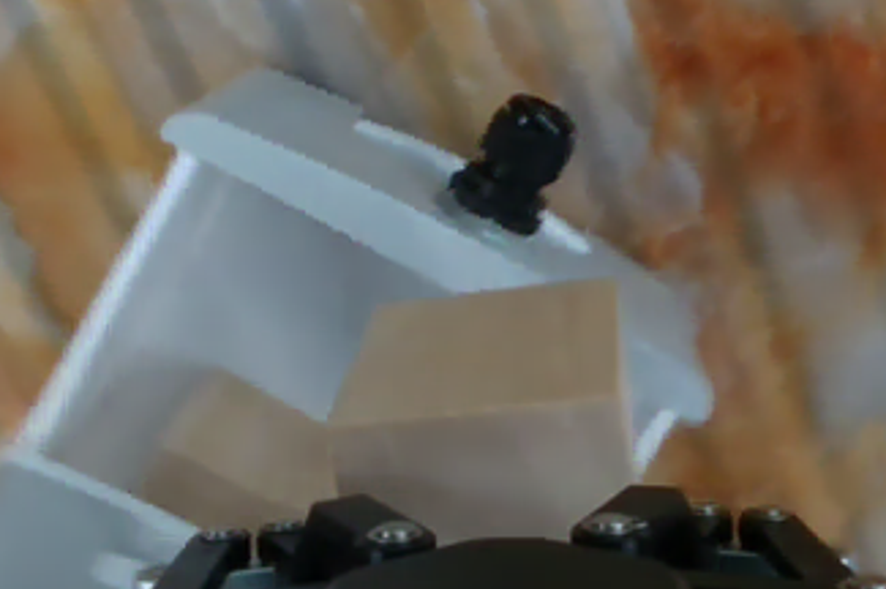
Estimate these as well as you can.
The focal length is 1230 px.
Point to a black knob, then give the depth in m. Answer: (513, 156), 0.340 metres
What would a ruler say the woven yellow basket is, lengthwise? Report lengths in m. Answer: no woven yellow basket in view
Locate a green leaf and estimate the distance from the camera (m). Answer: no green leaf in this image
